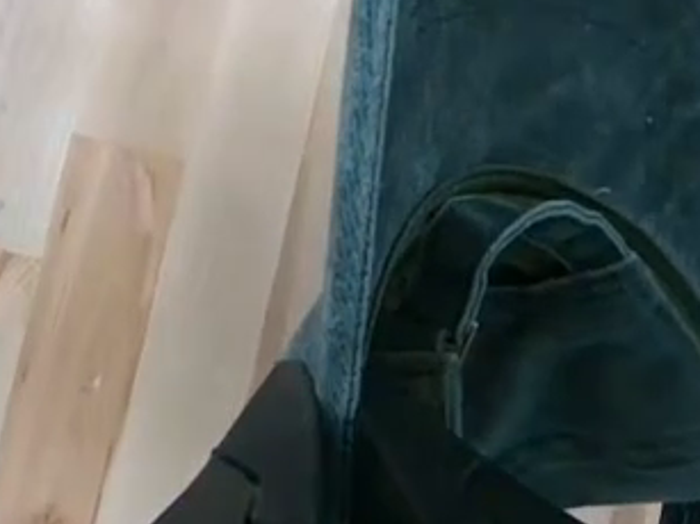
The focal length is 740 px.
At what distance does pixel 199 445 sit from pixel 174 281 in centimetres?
7.2

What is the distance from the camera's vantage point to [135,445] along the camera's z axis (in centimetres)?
30.6

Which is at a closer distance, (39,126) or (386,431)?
(386,431)

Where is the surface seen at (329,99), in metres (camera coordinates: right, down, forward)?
(-0.011, -0.076, 0.348)

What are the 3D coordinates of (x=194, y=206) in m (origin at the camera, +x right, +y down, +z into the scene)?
(-0.069, -0.025, 0.323)

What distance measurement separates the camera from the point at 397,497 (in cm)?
7.2

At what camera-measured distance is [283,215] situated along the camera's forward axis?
33.6 centimetres

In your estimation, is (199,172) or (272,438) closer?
(272,438)

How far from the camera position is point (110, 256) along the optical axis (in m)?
0.309

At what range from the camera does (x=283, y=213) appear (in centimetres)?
33.6

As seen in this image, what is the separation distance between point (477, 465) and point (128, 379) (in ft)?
0.844

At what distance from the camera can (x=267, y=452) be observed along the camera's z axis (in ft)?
0.247

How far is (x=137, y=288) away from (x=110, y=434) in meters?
0.063

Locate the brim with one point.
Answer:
(582, 37)

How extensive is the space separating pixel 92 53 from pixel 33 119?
0.129ft

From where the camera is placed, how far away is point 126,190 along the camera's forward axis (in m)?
0.314

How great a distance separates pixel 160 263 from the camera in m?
0.316
